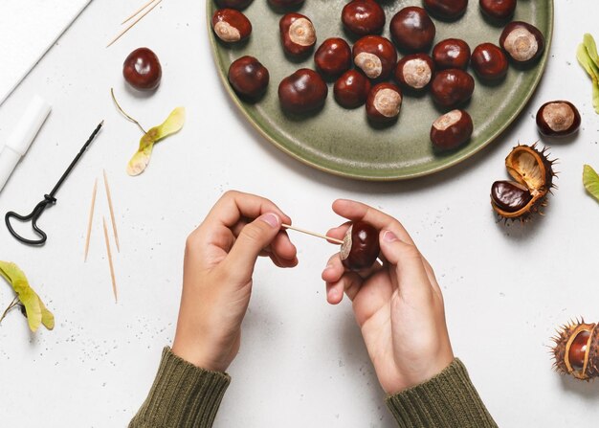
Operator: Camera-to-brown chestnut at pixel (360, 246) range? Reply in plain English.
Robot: The brown chestnut at pixel (360, 246) lies at roughly 71.2 centimetres from the camera.
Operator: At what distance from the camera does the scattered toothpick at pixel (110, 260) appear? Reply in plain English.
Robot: From the lens, the scattered toothpick at pixel (110, 260) is about 81.3 centimetres away.
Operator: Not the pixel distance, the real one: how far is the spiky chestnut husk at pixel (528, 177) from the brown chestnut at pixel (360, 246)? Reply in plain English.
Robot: In the real scene, the spiky chestnut husk at pixel (528, 177) and the brown chestnut at pixel (360, 246) are separated by 15.7 centimetres, point to point.
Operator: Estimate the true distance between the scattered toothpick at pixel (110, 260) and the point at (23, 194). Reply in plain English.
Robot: A straight line from the scattered toothpick at pixel (110, 260) to the point at (23, 194) would be 8.5 centimetres long.
